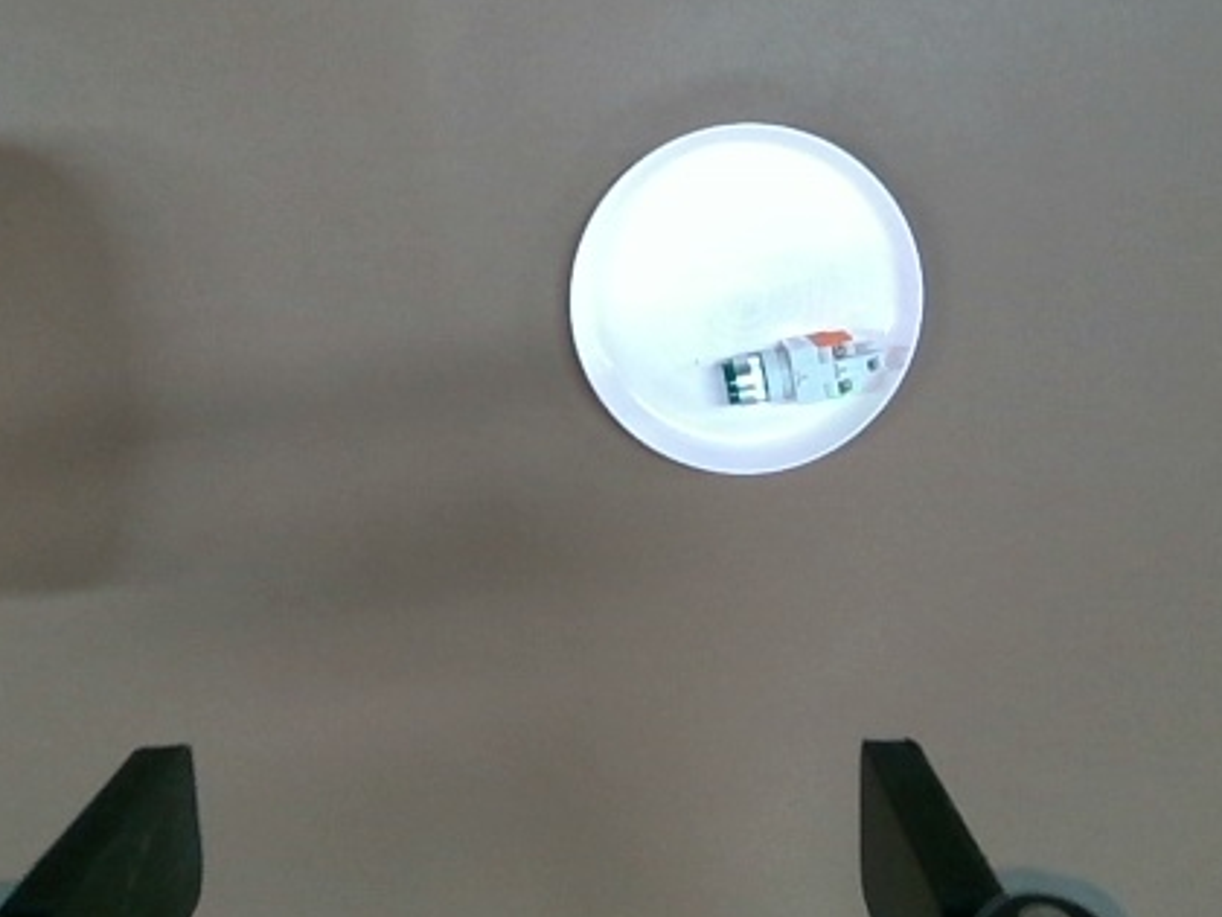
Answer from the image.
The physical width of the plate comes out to 185 mm.
